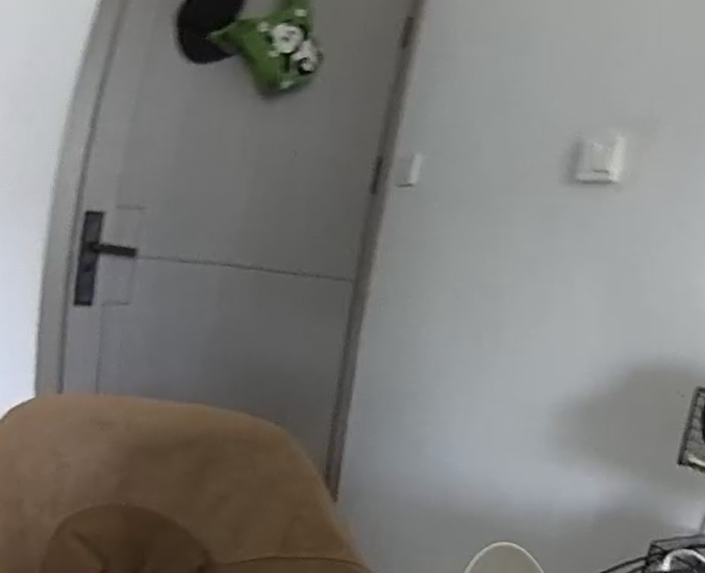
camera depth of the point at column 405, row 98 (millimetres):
1721
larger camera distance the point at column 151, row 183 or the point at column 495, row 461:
point at column 151, row 183
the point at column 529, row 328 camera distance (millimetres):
1113
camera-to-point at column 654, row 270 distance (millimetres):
874
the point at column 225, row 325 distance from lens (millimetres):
1612
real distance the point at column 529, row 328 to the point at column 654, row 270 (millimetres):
290
